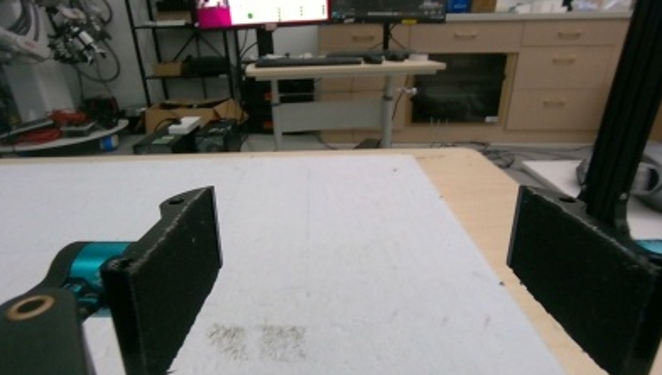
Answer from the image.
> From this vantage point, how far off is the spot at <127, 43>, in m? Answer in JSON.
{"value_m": 3.07}
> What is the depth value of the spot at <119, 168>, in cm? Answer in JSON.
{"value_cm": 43}
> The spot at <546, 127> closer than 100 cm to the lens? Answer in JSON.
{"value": false}
